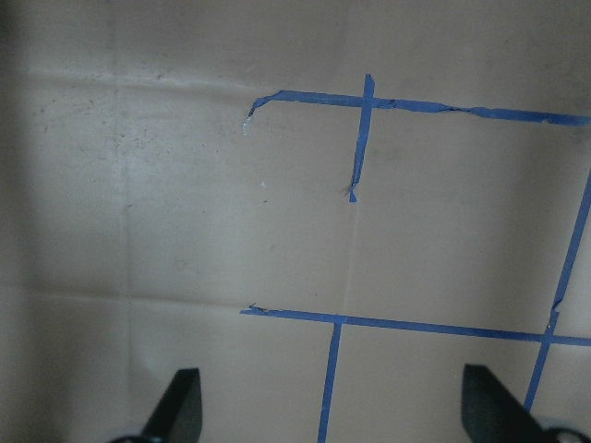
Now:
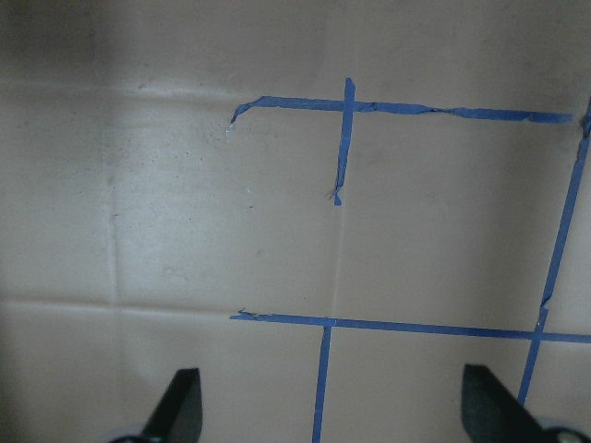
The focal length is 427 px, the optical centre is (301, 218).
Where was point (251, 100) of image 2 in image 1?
[270, 93]
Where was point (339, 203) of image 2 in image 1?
[354, 200]
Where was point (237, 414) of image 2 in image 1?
[244, 410]
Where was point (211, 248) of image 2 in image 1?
[224, 242]
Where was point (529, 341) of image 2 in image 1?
[539, 344]
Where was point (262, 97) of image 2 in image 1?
[281, 91]
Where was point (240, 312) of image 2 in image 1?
[251, 307]
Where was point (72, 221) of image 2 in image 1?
[85, 210]
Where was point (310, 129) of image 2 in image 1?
[328, 125]
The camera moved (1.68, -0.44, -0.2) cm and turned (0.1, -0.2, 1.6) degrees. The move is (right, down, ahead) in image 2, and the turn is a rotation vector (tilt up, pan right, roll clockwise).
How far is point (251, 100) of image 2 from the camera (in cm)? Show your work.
In image 1: (270, 93)
Lens distortion: small
With the camera's turn undone = (270, 93) rotated by (-0.1, 0.2, -1.6) degrees = (268, 95)
Disparity in x = 268 - 251 = 17 px
Pixels from centre = 268 - 301 = -33 px
Depth = (focal length * move right - pixels from centre * move ahead) / disparity = (427 * 1.68 - (-33) * (-0.2)) / 17 = (717.36 - 6.6) / 17 = 710.76 / 17 = 41.8 cm
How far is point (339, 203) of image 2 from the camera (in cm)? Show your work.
In image 1: (354, 200)
Lens distortion: small
With the camera's turn undone = (354, 200) rotated by (-0.1, 0.2, -1.6) degrees = (355, 199)
Disparity in x = 355 - 339 = 16 px
Pixels from centre = 355 - 301 = 54 px
Depth = (focal length * move right - pixels from centre * move ahead) / disparity = (427 * 1.68 - 54 * (-0.2)) / 16 = (717.36 - (-10.8)) / 16 = 728.16 / 16 = 45.5 cm
